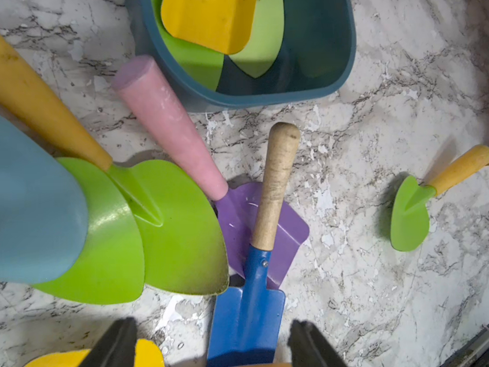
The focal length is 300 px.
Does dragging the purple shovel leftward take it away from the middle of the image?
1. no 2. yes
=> 2
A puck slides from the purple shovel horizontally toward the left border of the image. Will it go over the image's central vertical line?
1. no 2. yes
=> 1
